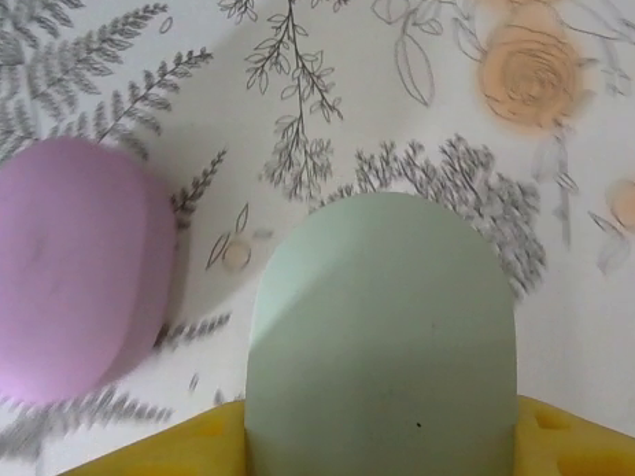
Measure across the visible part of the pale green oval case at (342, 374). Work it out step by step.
Actual size: about 3.9 cm
Edges: (248, 374), (514, 374)
Size in pixels = 514 - 248 = 266 px
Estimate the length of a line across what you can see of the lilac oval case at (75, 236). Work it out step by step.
Actual size: about 5.8 cm
Edges: (38, 402), (96, 145)
Size in pixels = sqrt((96 - 38)^2 + (402 - 145)^2) = 263 px
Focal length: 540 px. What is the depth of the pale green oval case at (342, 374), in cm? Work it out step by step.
Distance = focal length * actual size / size in pixels = 540 * 3.9 / 266 = 7.9 cm
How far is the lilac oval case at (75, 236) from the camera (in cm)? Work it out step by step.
Distance = focal length * actual size / size in pixels = 540 * 5.8 / 263 = 11.9 cm
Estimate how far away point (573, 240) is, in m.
0.135
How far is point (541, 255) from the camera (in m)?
0.135
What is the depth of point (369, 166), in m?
0.140
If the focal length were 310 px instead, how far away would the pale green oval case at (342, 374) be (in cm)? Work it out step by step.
Distance = focal length * actual size / size in pixels = 310 * 3.9 / 266 = 4.5 cm
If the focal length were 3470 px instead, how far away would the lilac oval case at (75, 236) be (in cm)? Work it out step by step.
Distance = focal length * actual size / size in pixels = 3470 * 5.8 / 263 = 76.5 cm
